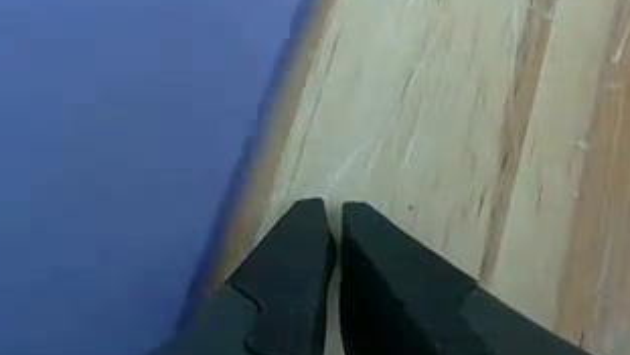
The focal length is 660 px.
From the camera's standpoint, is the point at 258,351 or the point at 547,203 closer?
the point at 258,351

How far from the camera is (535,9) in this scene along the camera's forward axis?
0.120 meters

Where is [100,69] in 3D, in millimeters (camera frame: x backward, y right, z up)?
(-96, -33, 16)

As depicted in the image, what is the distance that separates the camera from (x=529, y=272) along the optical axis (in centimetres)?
11.9

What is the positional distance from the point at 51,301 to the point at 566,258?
87mm

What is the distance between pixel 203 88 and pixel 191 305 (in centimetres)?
3.3

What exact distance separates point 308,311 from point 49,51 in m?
0.056

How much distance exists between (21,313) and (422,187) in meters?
0.066

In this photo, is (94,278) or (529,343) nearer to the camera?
(529,343)

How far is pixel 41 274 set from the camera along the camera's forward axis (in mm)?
93

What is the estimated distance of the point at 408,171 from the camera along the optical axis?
11.2 cm

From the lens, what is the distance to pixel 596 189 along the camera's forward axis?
124 millimetres

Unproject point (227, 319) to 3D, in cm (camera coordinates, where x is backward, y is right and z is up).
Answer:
(-6.6, -0.9, -1.4)

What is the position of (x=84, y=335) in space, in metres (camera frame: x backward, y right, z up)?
(-0.095, -0.034, -0.023)

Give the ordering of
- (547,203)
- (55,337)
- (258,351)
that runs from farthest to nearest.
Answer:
(547,203)
(55,337)
(258,351)

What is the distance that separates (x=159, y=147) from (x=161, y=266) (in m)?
0.018

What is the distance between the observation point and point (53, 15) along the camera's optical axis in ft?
0.306

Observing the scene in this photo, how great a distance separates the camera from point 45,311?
9.3cm

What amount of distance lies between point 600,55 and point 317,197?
0.201ft

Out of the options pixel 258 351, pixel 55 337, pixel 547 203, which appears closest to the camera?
pixel 258 351

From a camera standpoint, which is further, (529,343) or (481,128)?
(481,128)

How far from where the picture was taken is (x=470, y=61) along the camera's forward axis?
116 millimetres

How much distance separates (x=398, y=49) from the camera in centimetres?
11.2
